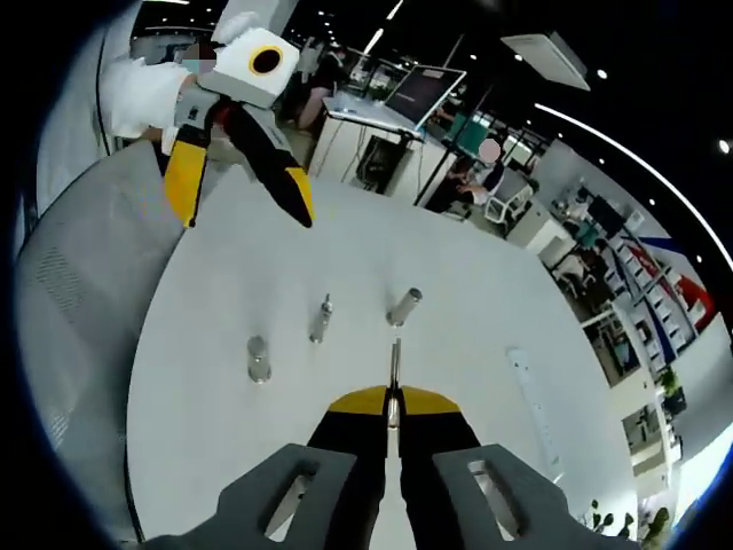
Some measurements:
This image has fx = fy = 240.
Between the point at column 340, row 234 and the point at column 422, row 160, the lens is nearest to the point at column 340, row 234.
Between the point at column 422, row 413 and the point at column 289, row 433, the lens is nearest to the point at column 422, row 413.
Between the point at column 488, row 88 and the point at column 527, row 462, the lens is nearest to the point at column 527, row 462.
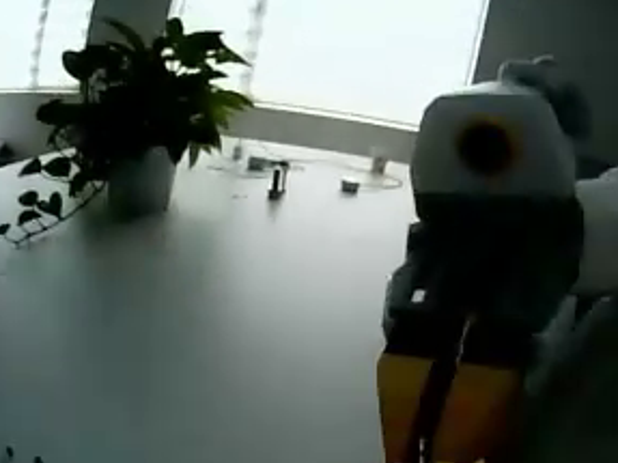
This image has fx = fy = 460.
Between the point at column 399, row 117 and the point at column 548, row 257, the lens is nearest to the point at column 548, row 257.
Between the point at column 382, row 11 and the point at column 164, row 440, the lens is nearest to the point at column 164, row 440.
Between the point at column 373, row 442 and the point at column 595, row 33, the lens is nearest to the point at column 373, row 442.
